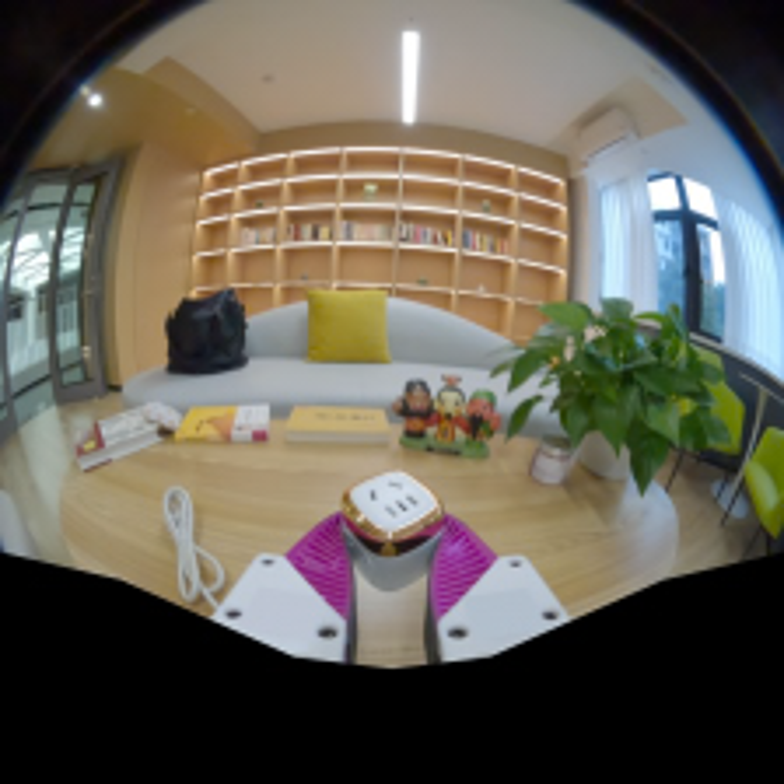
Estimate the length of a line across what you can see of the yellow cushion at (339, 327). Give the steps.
True size ≈ 36.7 cm
Opposite edges: (309, 327), (386, 327)
Size in the image = 386 − 309 = 77 px
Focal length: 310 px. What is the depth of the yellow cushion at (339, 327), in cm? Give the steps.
Depth = focal length × true size / size in the image = 310 × 36.7 / 77 = 147.8 cm
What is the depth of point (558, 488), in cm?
45.4
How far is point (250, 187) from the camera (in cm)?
224.1
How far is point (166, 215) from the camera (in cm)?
176.9
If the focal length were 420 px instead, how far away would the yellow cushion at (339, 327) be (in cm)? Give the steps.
Depth = focal length × true size / size in the image = 420 × 36.7 / 77 = 200.2 cm
